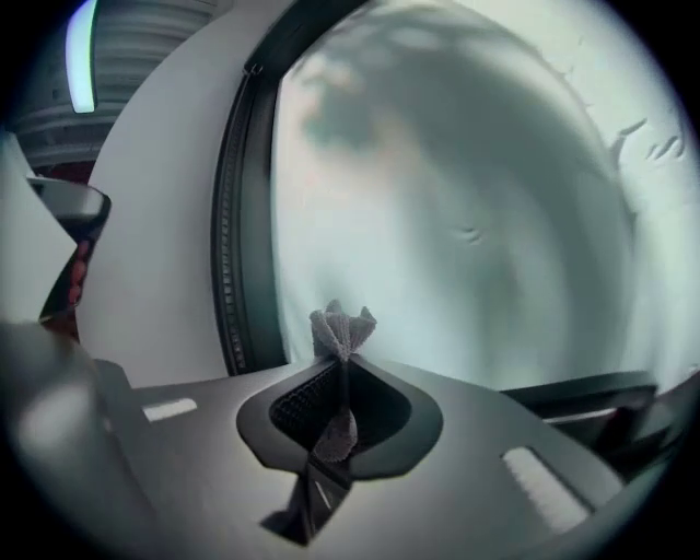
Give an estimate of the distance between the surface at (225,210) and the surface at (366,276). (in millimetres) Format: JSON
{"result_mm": 257}
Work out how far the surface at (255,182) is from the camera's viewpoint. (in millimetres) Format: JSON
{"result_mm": 266}
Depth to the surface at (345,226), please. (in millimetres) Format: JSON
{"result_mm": 171}
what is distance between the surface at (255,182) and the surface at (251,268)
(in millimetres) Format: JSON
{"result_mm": 167}
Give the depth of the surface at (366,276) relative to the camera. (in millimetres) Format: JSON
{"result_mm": 173}
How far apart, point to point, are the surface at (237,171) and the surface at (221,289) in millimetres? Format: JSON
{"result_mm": 215}
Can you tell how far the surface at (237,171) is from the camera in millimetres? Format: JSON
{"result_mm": 235}
